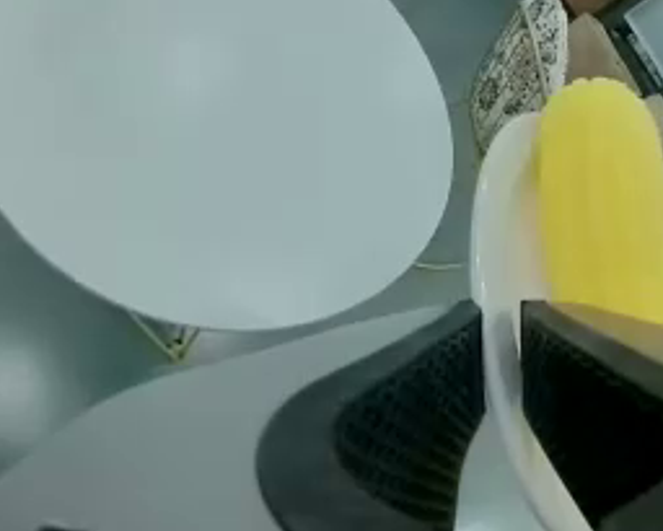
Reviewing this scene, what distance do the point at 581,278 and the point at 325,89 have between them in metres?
0.338

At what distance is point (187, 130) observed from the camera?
301 millimetres

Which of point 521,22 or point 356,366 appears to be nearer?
point 356,366

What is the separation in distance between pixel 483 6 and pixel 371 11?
2462 millimetres

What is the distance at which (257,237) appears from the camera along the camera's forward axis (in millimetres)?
305

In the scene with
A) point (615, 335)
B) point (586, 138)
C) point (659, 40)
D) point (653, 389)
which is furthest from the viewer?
point (659, 40)

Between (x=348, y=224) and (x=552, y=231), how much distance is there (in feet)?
0.781

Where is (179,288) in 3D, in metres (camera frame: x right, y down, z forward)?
(-0.094, 0.017, 0.268)

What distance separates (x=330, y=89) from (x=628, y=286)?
352 mm

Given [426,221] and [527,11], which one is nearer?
[426,221]

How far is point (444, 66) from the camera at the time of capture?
5.662 ft

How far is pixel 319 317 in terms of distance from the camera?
1.006 ft

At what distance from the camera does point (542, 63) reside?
0.561 m

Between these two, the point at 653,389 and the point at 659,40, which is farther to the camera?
the point at 659,40

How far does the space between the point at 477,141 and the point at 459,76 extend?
118.8cm

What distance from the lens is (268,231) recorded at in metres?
0.311

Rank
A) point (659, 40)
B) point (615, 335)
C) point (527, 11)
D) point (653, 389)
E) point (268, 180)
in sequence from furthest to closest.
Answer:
point (659, 40) → point (527, 11) → point (268, 180) → point (615, 335) → point (653, 389)

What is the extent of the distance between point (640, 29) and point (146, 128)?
361.2cm

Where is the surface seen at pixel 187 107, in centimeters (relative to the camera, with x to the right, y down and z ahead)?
(-11.8, -11.3, 30.5)

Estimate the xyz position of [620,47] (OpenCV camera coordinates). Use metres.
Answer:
(2.341, -1.724, 2.288)

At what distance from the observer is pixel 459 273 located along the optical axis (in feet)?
4.267

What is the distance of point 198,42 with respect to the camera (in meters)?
0.322

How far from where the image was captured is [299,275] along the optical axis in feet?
1.021
